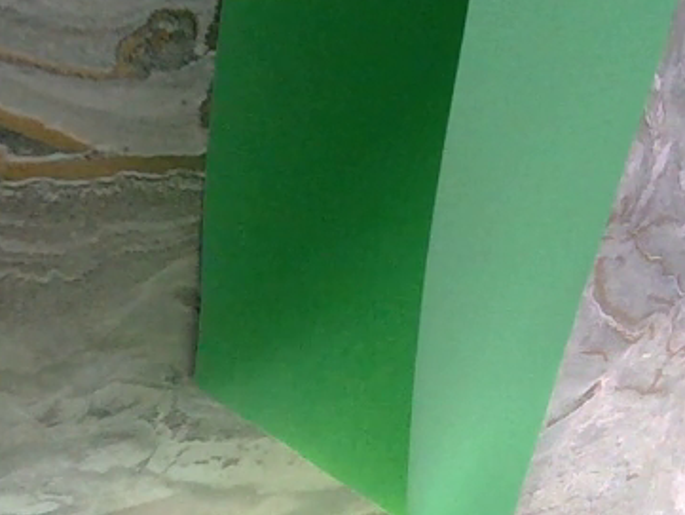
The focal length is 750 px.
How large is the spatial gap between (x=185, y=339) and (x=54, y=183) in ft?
0.097

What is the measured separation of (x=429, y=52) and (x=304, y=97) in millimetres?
15

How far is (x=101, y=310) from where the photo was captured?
9.2 centimetres

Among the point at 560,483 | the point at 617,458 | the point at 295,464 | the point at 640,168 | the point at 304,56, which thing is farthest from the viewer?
the point at 617,458

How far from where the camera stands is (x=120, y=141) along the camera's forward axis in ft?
0.277

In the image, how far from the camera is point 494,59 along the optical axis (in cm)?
7.2

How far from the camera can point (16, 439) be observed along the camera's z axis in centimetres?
9.2

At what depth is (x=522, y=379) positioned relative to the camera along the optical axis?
10.8cm

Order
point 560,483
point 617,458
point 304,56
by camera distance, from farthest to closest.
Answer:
point 617,458 > point 560,483 > point 304,56

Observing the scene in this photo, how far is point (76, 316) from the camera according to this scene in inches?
3.56

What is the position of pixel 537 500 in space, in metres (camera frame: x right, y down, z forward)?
(0.059, 0.073, 0.218)

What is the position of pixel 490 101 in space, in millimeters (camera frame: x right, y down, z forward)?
(15, -15, 74)

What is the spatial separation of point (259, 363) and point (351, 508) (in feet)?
0.227

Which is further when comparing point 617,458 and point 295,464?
point 617,458

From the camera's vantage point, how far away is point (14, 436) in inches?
3.62

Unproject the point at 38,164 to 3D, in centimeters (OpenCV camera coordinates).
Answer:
(-3.1, -1.0, 8.0)

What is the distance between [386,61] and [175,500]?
77 mm

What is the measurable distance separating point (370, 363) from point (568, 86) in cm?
3.9

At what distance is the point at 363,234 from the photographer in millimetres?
79

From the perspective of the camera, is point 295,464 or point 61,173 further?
point 295,464

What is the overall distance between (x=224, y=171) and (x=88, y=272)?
0.020m

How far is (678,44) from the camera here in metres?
0.153
